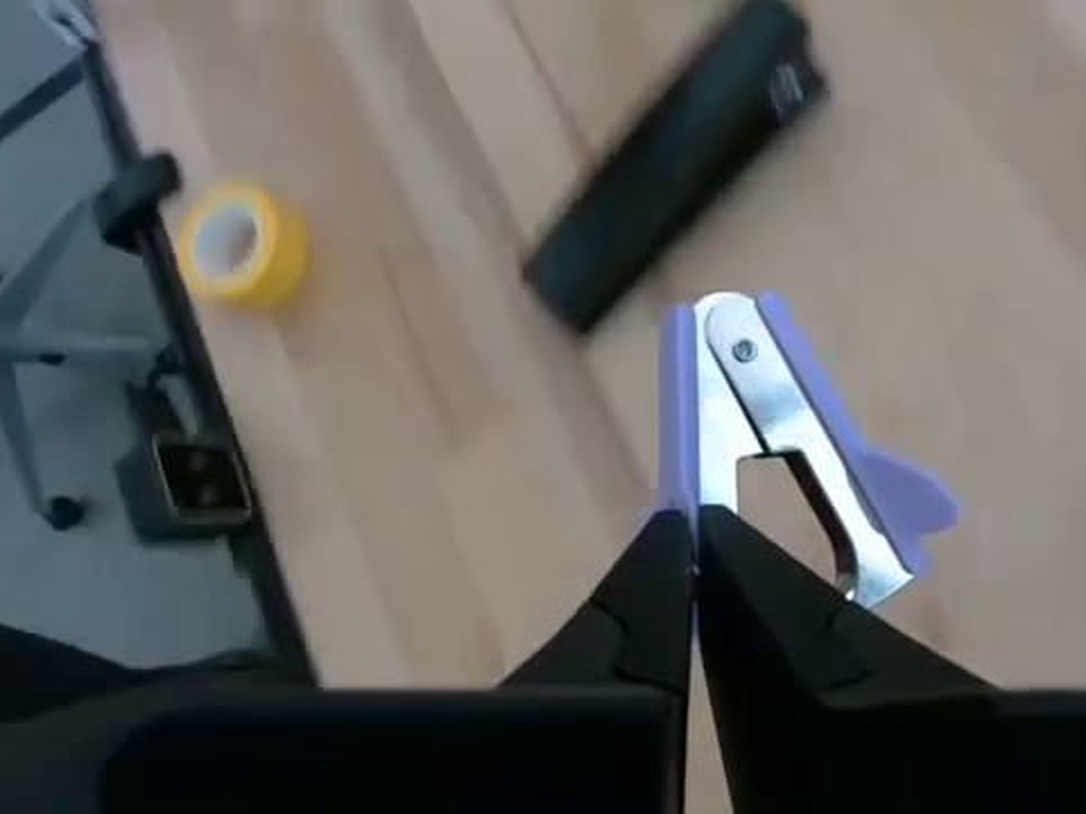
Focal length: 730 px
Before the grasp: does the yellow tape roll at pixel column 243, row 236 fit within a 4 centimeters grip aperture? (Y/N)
N.

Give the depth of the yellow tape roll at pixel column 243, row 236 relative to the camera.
14.7 inches.

